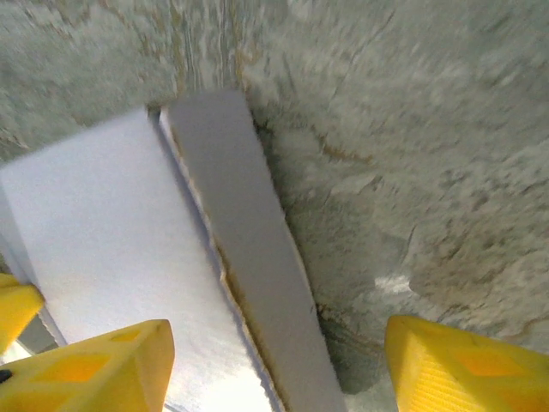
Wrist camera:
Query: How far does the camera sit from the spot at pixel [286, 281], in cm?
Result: 11.2
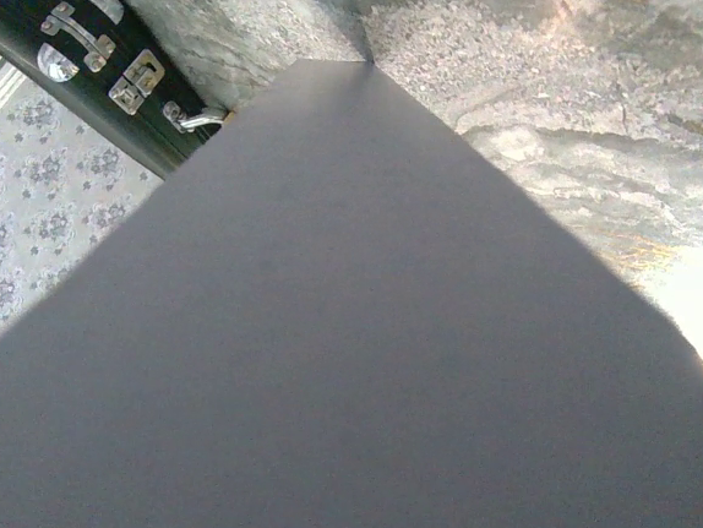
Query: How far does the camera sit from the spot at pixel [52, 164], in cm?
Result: 73.8
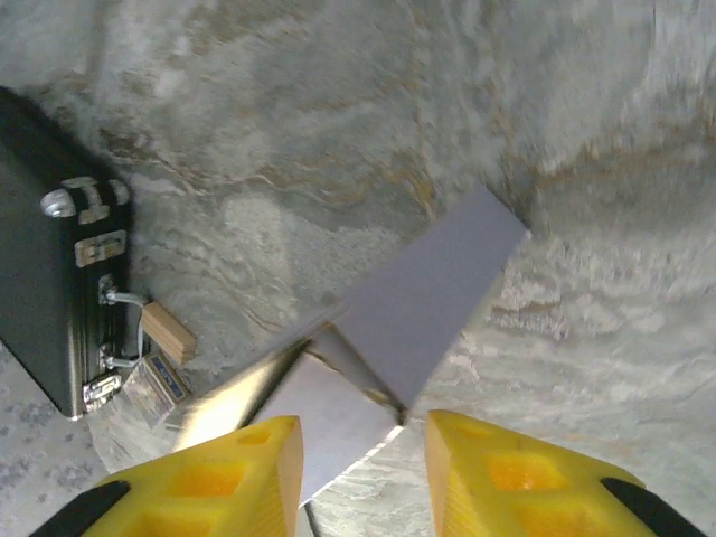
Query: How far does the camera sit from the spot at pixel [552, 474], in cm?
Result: 6.7
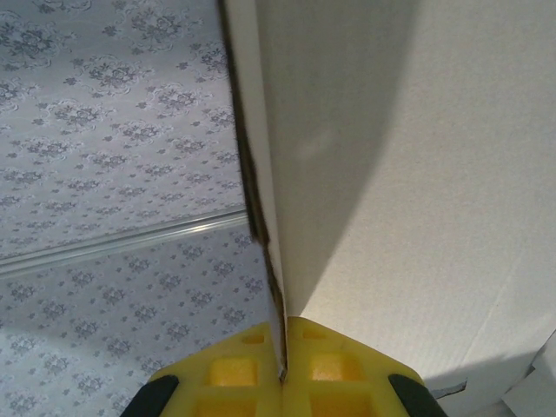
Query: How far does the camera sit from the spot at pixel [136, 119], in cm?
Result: 47.9
